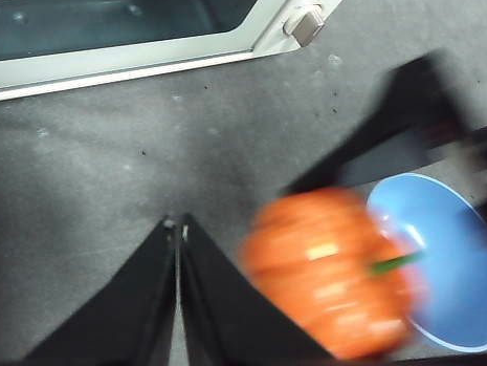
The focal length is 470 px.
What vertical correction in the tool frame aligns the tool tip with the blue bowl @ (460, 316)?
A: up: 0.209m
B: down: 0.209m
B
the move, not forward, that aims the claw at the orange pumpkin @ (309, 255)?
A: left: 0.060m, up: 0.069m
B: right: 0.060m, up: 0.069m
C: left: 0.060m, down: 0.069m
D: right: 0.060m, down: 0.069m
D
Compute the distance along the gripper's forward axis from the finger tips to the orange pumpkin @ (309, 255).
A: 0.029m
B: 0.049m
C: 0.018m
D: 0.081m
D
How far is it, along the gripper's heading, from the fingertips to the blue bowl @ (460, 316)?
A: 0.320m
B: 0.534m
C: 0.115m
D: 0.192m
D
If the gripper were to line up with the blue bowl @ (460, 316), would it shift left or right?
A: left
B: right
B
